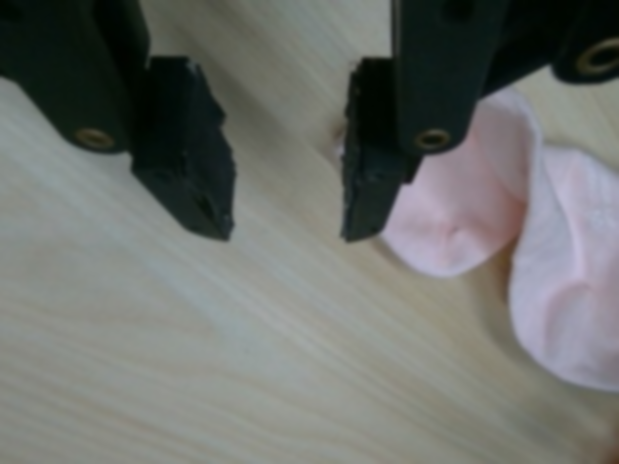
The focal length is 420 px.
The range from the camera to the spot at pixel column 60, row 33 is 4.9 cm.
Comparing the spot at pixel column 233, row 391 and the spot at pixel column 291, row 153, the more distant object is the spot at pixel column 233, row 391.
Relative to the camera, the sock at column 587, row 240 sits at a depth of 17.3 cm.
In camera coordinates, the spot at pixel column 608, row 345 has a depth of 17.8 cm.
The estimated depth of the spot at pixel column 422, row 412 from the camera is 20.0 cm.
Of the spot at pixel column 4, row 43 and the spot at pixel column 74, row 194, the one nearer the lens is the spot at pixel column 4, row 43.
